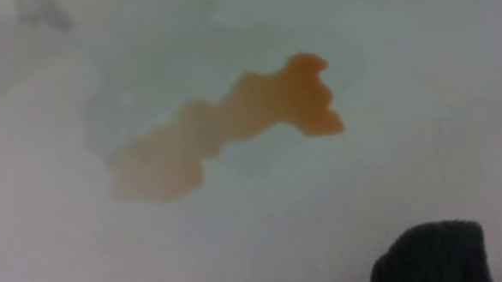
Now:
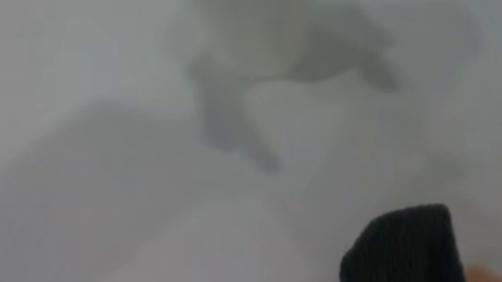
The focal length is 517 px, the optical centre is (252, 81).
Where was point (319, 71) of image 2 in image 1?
out of view
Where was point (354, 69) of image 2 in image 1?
out of view
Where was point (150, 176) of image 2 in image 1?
[18, 67]
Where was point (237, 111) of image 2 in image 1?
[87, 14]
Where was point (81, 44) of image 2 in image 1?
out of view
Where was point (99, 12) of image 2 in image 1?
out of view
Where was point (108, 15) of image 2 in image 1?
out of view
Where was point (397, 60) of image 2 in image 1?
out of view
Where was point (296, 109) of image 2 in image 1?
[134, 5]
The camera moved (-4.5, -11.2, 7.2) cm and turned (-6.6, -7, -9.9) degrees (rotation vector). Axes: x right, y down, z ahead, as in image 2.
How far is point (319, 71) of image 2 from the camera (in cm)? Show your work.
Same point in image 1: out of view, so can't triangulate
Depth ≈ 27.5 cm
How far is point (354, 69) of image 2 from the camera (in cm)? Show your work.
Same point in image 1: out of view, so can't triangulate
Depth ≈ 27.4 cm
